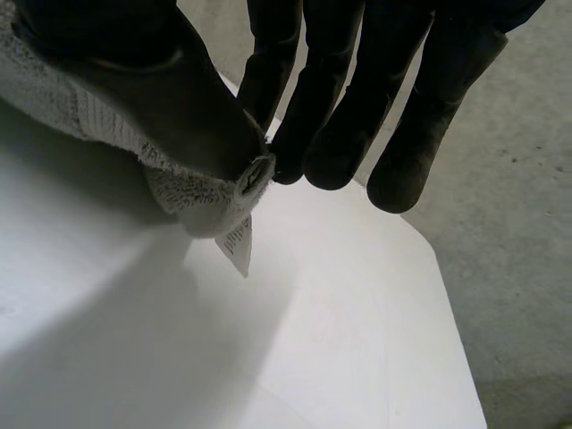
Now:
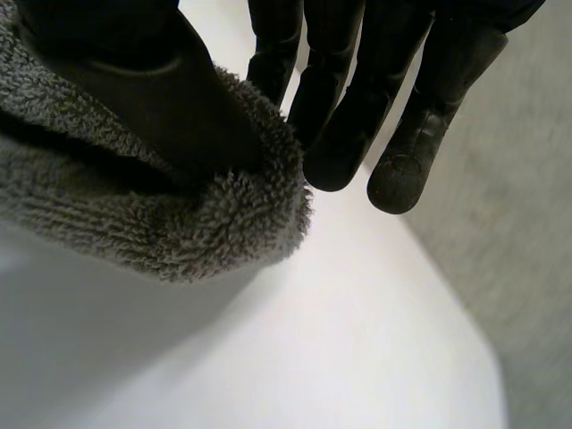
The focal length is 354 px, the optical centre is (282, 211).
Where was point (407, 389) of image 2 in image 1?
[341, 269]
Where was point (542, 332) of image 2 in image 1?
[457, 206]
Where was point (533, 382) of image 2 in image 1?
[463, 251]
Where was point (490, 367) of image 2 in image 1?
[424, 249]
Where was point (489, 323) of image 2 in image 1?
[415, 215]
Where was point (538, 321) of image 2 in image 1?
[451, 197]
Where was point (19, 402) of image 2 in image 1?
out of view
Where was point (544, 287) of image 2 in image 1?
[447, 166]
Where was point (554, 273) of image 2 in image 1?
[451, 152]
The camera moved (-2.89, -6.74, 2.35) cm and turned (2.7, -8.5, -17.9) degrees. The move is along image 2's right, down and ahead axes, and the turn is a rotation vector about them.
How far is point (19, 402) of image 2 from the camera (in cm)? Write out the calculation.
Same point in image 1: out of view, so can't triangulate
Depth ≈ 12.9 cm
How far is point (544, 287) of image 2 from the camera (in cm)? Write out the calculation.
Same point in image 1: (447, 166)
Lens distortion: small
Without the rotation = (447, 166) rotated by (-2.7, 8.5, 17.9) degrees = (519, 245)
Shift in y = 245 - 287 = -42 px
Pixels from centre = 245 - 211 = 34 px
Depth = (focal length * move down - pixels from centre * move ahead) / shift = (354 * (-6.74) - 34 * 2.35) / (-42) = (-2385.96 - 79.9) / (-42) = -2465.86 / (-42) = 58.7 cm
